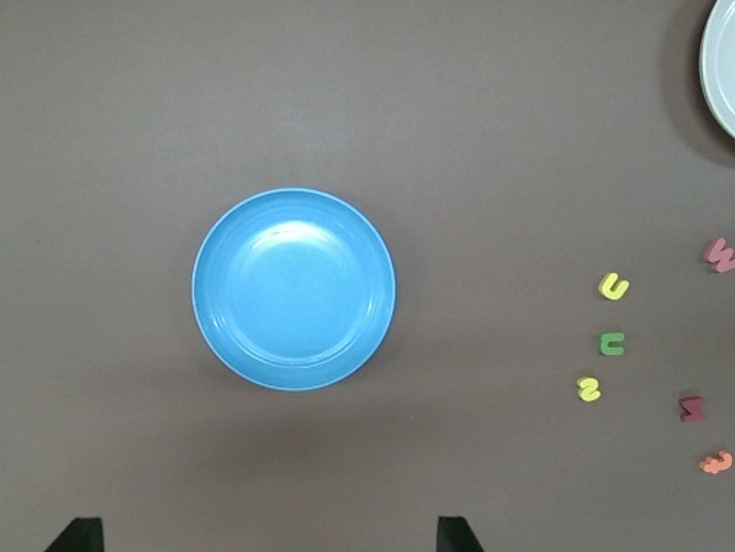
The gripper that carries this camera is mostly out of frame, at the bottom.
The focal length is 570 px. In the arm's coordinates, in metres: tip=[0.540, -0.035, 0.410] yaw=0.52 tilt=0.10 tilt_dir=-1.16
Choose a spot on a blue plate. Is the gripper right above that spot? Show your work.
Blue plate: pixel (292, 289)
Where the gripper would land: (302, 303)
Error right in the picture ~ -0.010 m
Error up in the picture ~ 0.014 m
Picture right, in the arm's axes = (cos(yaw), sin(yaw)) = (cos(0.52), sin(0.52)) = (0.868, 0.497)
Picture up, in the arm's axes = (-sin(yaw), cos(yaw)) = (-0.497, 0.868)
Move = error right * picture right + error up * picture up = -0.010 * (0.868, 0.497) + 0.014 * (-0.497, 0.868) = (-0.016, 0.007) m
Goal = tip + move = (0.540, -0.035) + (-0.016, 0.007) = (0.524, -0.028) m
Length of the move = sqrt((-0.016)**2 + 0.007**2) = 0.017 m
Lined up (within 0.02 m)? 0.017 < 0.02, so yes
